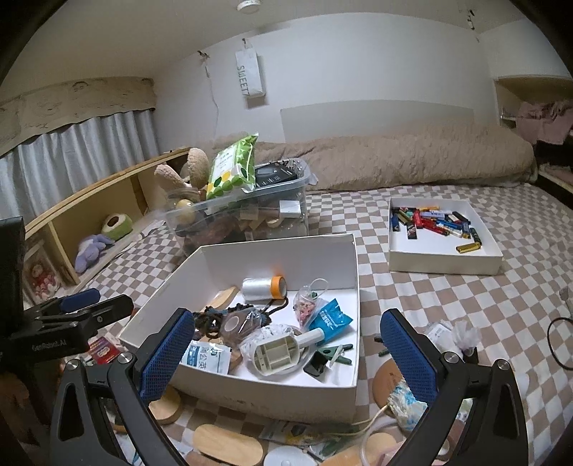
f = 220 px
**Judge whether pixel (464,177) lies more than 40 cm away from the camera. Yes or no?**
yes

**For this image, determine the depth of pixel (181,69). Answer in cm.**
It's 96.2 cm away.

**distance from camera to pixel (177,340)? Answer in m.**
0.088 m, roughly.

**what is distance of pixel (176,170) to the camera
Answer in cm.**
Pixel (176,170) sits about 111.2 cm away.

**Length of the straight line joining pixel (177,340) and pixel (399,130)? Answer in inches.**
Around 50.8 in.

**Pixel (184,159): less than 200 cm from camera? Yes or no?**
yes

